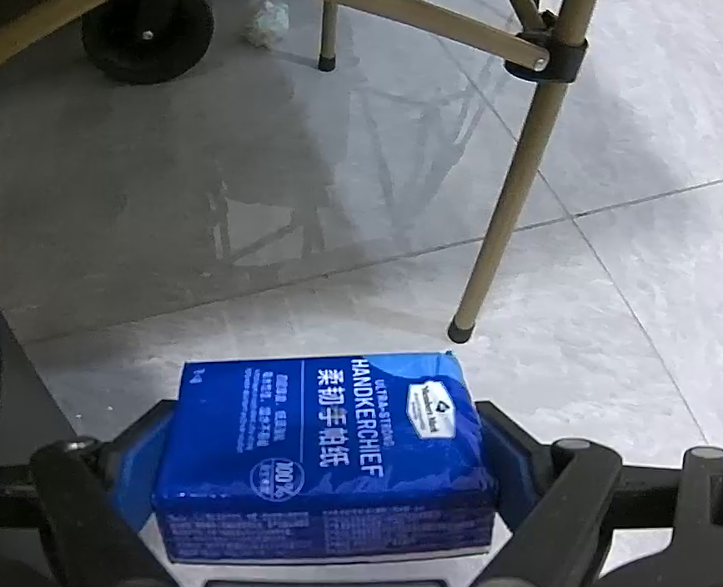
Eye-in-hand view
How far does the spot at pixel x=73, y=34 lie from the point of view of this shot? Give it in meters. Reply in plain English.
Around 0.784 m.
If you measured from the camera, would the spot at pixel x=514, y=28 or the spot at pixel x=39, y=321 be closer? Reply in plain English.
The spot at pixel x=39, y=321, it seems.
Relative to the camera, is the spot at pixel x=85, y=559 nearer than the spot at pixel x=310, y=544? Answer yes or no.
yes
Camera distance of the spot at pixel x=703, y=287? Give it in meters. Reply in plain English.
0.646 m.
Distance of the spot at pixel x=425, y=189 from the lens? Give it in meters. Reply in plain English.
Somewhere near 0.675 m.
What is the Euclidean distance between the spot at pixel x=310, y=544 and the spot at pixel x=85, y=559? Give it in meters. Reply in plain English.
0.058 m or so.
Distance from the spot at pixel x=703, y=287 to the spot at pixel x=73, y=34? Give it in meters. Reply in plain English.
Approximately 0.912 m.
